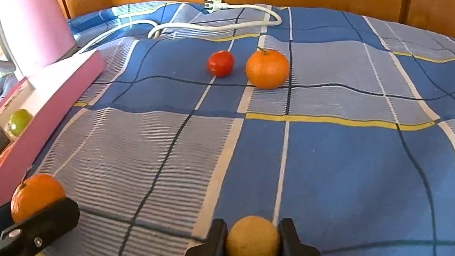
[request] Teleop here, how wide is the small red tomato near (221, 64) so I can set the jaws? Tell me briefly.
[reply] Measured across, the small red tomato near (221, 64) comes to 2.8cm.
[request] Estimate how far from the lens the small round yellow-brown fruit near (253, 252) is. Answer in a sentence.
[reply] From where the picture was taken, the small round yellow-brown fruit near (253, 252) is about 10.1cm away.
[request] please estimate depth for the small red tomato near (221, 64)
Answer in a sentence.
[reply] Judging by eye, the small red tomato near (221, 64) is 23.5cm from the camera.
